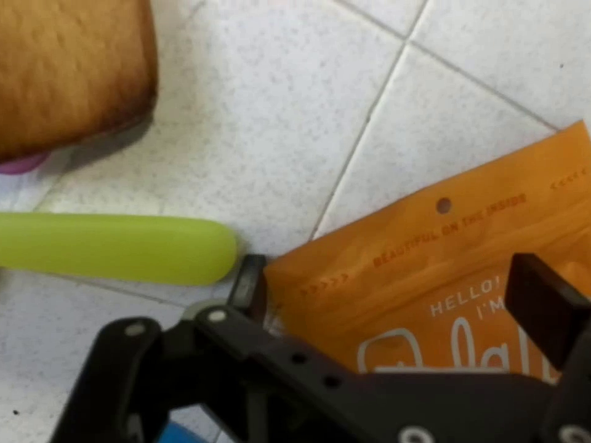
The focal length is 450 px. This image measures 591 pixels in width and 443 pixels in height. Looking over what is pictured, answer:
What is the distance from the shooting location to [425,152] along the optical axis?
15.9 cm

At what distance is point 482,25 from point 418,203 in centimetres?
6.2

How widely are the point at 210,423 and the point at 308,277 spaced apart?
6.9 centimetres

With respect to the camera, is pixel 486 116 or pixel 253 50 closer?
pixel 253 50

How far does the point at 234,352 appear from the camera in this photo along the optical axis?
0.327ft

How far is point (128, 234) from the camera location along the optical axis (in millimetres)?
133

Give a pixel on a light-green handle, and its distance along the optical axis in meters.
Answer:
[162,249], 0.137 meters

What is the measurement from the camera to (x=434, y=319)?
0.17 m

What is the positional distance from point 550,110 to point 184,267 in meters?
0.14

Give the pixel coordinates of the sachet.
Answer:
(420, 246)

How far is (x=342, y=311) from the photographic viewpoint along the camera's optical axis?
162 mm

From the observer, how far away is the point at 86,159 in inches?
5.15

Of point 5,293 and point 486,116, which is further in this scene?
point 486,116

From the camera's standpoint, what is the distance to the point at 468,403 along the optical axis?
0.09 metres

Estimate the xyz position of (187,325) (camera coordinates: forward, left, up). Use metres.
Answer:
(0.119, 0.028, -0.028)

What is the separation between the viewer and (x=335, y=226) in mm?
160

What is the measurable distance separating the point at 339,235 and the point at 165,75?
0.08 metres

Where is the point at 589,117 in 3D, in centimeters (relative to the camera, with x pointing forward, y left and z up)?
(17.3, -11.3, 4.0)

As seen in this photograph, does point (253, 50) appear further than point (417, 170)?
No
